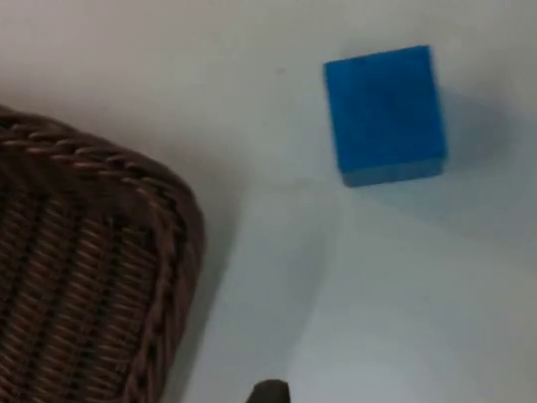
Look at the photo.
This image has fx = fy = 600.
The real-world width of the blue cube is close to 4.8 cm.
